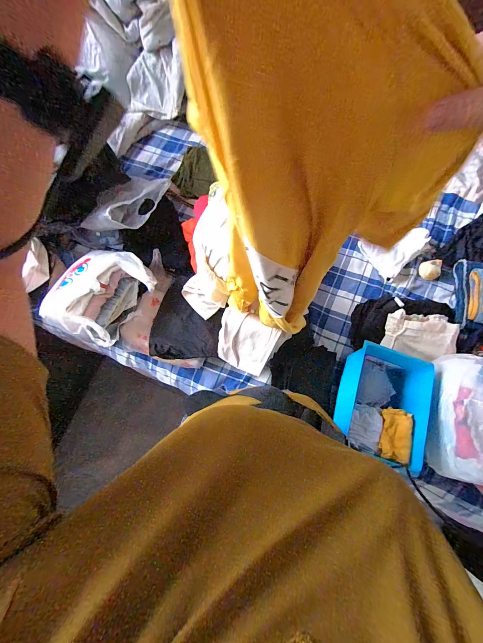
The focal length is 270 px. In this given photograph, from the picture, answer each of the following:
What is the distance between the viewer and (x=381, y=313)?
816 mm

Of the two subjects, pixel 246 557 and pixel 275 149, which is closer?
pixel 246 557

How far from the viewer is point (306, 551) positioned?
16.8cm

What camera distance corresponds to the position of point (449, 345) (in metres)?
0.767

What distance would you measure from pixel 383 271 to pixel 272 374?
50.3 cm

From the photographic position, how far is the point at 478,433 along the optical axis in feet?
1.961

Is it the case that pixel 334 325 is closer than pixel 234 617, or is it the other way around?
pixel 234 617

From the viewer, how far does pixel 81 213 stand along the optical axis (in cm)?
77.6

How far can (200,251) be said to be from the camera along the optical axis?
0.759 meters

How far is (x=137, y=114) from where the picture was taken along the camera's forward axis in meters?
1.052

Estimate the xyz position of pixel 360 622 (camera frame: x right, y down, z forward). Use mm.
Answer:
(65, 164, 145)

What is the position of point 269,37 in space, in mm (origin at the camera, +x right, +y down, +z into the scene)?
(18, -183, 172)

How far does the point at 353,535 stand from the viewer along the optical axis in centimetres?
18.3

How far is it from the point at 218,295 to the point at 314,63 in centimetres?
61.9

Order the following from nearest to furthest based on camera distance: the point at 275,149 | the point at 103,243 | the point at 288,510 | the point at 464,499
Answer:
the point at 288,510
the point at 275,149
the point at 464,499
the point at 103,243

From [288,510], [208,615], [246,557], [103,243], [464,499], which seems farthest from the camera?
[103,243]

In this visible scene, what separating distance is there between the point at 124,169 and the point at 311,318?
0.909 meters

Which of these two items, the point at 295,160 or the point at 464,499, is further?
the point at 464,499

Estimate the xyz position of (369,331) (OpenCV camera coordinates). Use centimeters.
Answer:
(39.1, 3.1, 81.7)

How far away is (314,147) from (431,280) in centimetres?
84.9

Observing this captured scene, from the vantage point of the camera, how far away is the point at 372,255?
34.94 inches

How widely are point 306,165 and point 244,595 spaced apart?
1.026ft

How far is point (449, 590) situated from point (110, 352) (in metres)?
0.933
